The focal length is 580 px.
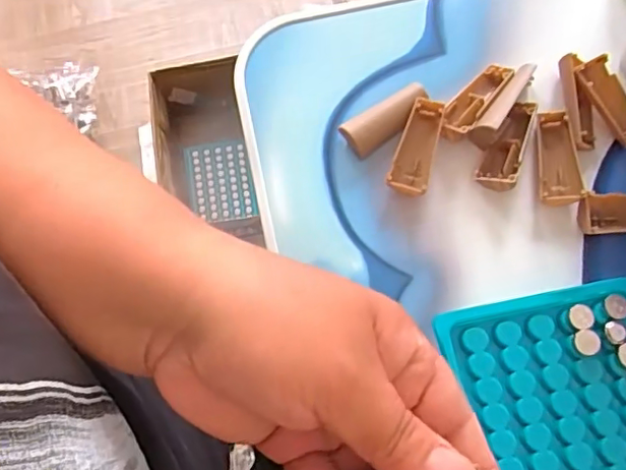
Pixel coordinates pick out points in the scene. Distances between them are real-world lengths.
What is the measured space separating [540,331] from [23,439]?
0.216 meters

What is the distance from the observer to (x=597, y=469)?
0.255 metres

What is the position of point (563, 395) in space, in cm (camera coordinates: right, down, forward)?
(11.3, 7.2, 26.3)

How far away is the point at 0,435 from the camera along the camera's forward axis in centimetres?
15.6

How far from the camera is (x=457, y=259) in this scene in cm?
29.6

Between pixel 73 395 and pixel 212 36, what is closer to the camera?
pixel 73 395

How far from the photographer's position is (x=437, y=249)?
0.975 feet

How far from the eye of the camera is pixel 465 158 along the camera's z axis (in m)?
0.307

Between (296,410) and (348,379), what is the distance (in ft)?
0.061

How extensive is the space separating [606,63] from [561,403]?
0.179 meters

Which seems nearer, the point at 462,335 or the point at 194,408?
the point at 194,408

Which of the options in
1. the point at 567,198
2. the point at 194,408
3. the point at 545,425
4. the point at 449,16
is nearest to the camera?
the point at 194,408

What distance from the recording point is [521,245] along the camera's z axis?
0.299 meters

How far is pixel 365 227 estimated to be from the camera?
298mm

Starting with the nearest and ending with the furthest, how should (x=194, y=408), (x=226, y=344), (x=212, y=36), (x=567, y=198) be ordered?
(x=226, y=344), (x=194, y=408), (x=567, y=198), (x=212, y=36)

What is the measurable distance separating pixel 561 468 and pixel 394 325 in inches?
4.71

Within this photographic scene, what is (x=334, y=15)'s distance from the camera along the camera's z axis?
1.097ft

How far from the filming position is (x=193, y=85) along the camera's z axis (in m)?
0.817

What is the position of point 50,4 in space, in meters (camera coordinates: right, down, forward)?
(-0.451, -0.395, 0.997)

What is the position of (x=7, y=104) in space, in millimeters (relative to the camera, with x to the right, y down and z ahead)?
(-116, -49, 220)

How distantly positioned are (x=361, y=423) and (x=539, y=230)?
0.170 metres

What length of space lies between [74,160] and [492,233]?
0.666 feet
